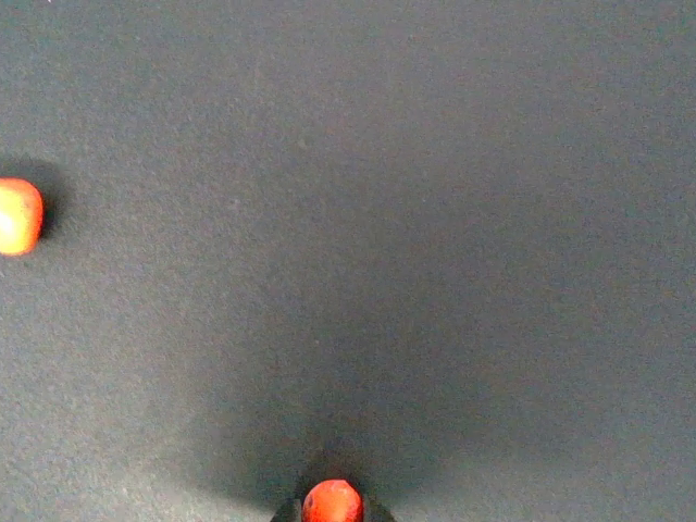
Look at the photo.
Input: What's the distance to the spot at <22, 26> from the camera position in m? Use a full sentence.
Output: The camera depth at the spot at <22, 26> is 0.106 meters.
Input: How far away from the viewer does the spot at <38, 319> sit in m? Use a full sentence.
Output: As far as I can tell, the spot at <38, 319> is 0.105 meters from the camera.
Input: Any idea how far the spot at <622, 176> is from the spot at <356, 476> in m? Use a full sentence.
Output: As the crow flies, the spot at <622, 176> to the spot at <356, 476> is 0.096 meters.
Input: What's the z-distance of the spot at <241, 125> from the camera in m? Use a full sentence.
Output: The camera is separated from the spot at <241, 125> by 0.110 meters.
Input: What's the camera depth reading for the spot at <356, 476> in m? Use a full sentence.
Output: In this image, the depth of the spot at <356, 476> is roughly 0.110 meters.
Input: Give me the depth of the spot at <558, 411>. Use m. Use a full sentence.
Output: From where the picture was taken, the spot at <558, 411> is about 0.115 meters away.
